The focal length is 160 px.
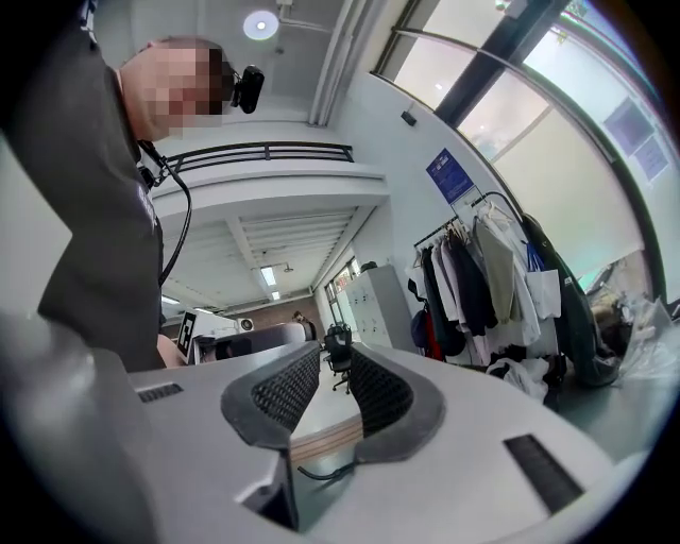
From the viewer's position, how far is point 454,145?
1022mm

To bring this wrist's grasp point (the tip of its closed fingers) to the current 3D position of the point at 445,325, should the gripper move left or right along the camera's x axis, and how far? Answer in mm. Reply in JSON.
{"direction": "right", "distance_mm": 841}

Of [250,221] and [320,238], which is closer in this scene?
[250,221]

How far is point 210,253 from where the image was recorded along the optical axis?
2.347m

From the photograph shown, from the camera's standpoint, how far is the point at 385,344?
192.4 cm

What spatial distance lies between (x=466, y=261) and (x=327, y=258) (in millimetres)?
3624

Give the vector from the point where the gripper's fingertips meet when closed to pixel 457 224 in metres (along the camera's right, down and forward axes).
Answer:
(0.965, -0.385, 0.959)

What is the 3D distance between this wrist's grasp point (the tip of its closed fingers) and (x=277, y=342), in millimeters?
57

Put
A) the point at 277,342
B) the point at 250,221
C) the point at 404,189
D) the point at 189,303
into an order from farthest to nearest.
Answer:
the point at 189,303 > the point at 250,221 > the point at 404,189 > the point at 277,342

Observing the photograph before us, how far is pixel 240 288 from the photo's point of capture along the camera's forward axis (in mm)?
4298

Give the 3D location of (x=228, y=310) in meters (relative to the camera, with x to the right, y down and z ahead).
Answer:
(-4.039, 1.670, 5.332)

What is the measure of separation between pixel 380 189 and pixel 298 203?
3.580ft

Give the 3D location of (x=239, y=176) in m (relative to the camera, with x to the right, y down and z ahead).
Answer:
(-0.967, -0.907, 1.355)

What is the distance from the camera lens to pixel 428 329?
1360 millimetres

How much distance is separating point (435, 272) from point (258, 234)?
93.66 inches

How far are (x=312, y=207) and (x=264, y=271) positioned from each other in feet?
5.441

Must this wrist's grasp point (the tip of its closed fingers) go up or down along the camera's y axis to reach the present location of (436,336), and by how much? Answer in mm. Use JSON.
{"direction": "down", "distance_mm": 486}

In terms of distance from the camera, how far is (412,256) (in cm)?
163.7

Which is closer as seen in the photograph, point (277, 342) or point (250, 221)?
point (277, 342)

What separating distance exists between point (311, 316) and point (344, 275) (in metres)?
2.475

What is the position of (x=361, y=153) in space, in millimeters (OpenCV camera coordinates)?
(421, -1820, 2250)

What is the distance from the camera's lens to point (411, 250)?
5.920 feet

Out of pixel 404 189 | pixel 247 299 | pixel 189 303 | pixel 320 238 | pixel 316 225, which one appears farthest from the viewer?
pixel 247 299

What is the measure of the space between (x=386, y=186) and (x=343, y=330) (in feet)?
9.305

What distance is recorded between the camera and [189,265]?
7.775 ft

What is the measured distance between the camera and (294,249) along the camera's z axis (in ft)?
10.586

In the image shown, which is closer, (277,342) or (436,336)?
(277,342)
